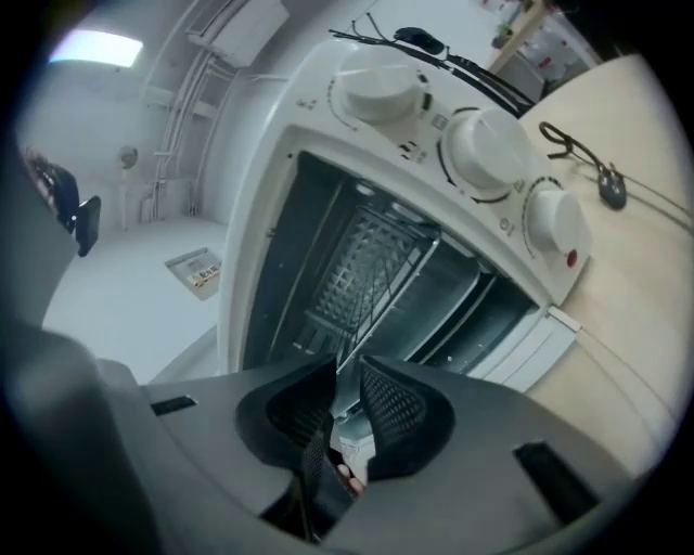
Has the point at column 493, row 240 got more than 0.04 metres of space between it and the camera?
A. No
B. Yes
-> B. Yes
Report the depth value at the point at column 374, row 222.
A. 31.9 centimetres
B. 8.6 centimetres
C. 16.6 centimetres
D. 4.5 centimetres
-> A. 31.9 centimetres
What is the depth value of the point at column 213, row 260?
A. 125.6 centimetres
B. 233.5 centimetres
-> A. 125.6 centimetres
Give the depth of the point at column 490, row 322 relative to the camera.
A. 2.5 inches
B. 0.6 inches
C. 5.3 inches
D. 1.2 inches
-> C. 5.3 inches
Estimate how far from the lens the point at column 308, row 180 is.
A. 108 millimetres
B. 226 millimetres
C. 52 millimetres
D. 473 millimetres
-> A. 108 millimetres
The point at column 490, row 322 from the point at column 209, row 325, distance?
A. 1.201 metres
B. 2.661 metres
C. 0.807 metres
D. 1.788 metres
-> A. 1.201 metres
